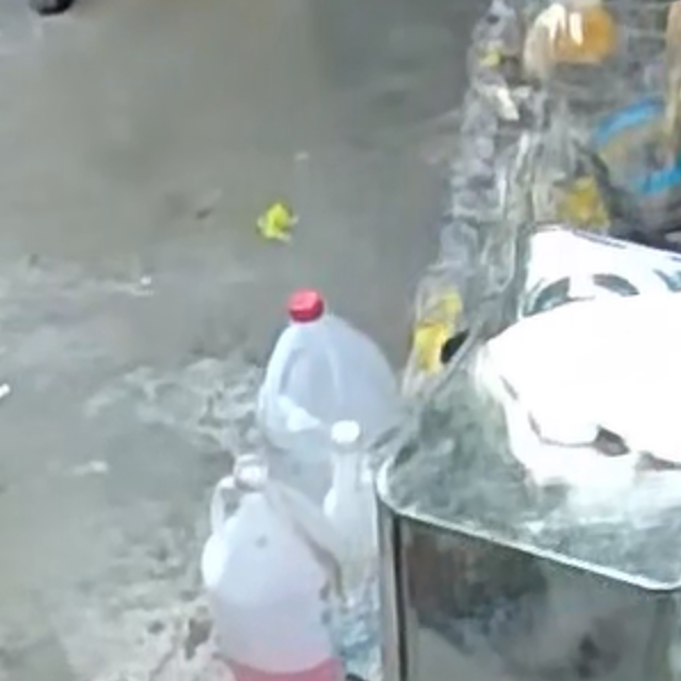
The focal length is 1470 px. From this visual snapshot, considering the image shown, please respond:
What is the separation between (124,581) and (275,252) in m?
0.728

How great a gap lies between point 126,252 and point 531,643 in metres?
1.932

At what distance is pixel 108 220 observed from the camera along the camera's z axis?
2.492 m

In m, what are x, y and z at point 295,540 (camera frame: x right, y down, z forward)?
(-0.047, 0.210, 1.543)

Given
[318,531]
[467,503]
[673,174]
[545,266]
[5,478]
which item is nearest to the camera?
[467,503]

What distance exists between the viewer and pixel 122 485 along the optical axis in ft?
6.206

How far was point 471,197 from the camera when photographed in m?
1.028

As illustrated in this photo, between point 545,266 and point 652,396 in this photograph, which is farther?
point 545,266

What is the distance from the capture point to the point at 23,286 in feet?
7.473

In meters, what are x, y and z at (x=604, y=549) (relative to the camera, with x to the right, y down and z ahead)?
(0.078, 0.062, 0.430)

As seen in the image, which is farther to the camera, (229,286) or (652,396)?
(229,286)

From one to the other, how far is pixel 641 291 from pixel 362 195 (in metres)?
1.839

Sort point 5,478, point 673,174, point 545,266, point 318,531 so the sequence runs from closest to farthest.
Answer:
point 545,266
point 673,174
point 318,531
point 5,478

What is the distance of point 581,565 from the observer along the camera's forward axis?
16.72 inches

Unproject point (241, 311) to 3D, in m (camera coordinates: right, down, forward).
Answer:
(-0.142, -0.040, 2.138)

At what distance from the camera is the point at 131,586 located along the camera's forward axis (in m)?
1.743

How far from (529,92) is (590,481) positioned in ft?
2.227

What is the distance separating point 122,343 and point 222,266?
0.269m

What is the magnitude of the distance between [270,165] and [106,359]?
1.553 ft

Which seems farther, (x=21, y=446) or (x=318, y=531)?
(x=21, y=446)

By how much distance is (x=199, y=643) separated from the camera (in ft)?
5.470

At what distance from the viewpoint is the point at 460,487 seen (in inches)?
17.89

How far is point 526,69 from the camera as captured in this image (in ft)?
3.685
